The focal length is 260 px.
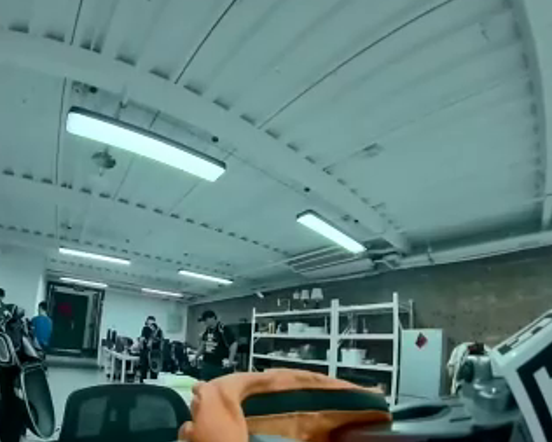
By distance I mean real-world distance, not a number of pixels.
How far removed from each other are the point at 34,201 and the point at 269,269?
4.017m

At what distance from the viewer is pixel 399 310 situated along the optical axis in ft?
12.010

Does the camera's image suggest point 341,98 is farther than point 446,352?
No

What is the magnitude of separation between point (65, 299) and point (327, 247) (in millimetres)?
4744

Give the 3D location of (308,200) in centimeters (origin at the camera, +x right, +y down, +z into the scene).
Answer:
(37.6, -24.7, 323.3)

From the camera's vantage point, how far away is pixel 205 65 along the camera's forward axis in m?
1.691

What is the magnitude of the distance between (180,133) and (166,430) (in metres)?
2.247

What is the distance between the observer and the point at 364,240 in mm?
4151

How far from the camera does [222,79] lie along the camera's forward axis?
1.803m

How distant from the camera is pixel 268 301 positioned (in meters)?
4.846

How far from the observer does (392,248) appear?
396.2 centimetres

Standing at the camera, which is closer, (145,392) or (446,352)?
(145,392)

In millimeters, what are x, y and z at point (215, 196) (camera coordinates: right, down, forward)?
(-696, -305, 3140)

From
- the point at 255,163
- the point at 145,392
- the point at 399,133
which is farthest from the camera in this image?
the point at 255,163

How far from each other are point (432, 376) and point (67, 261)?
5.786 meters

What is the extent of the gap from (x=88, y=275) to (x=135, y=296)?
0.978 metres

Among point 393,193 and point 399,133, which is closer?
point 399,133

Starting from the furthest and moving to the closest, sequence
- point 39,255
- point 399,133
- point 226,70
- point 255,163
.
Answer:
point 39,255, point 255,163, point 399,133, point 226,70

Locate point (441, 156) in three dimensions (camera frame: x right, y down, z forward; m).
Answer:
(1.510, -0.650, 2.428)

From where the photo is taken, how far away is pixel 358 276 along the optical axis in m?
4.535

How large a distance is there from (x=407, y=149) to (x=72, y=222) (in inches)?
173.70

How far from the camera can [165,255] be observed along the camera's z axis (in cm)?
472.3

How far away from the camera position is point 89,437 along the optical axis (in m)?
0.329
